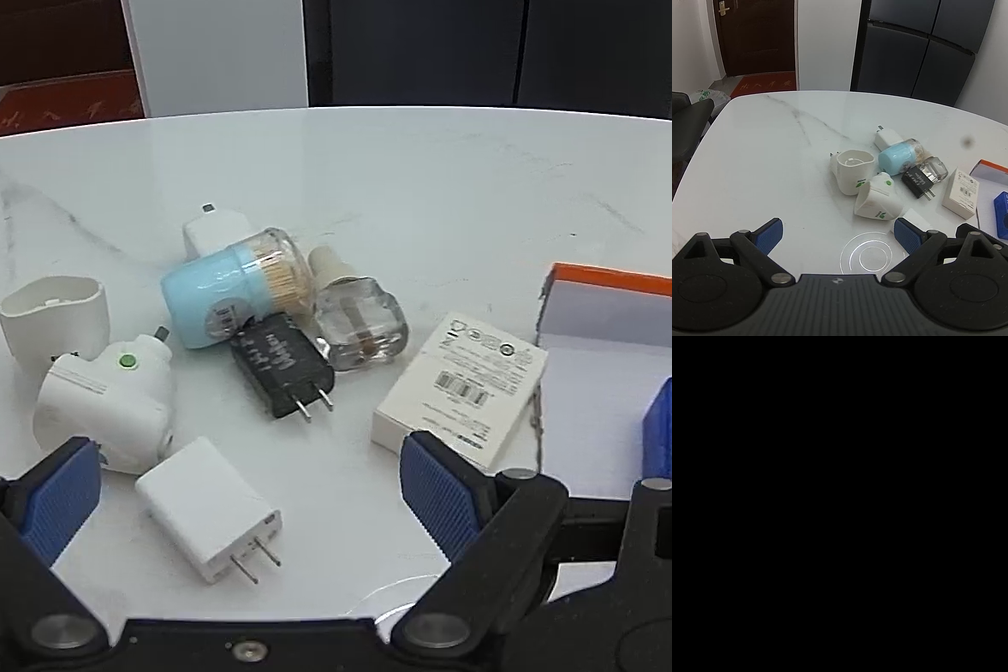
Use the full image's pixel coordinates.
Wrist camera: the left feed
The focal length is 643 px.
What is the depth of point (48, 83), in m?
2.244
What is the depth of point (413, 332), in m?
0.337
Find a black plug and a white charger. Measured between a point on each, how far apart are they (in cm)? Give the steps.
Black plug: at (285, 366), depth ~ 30.4 cm
White charger: at (208, 507), depth ~ 24.9 cm
Offset across the image ~ 6.2 cm
Depth offset = 30.4 - 24.9 = 5.5 cm
Distance = sqrt(offset across the image**2 + depth offset**2) = sqrt(6.2**2 + 5.5**2) = 8.3 cm
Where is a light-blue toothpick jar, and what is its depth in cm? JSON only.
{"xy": [234, 288], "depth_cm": 31.7}
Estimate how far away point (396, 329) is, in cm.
31.3
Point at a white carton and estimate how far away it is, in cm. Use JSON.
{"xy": [460, 387], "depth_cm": 27.8}
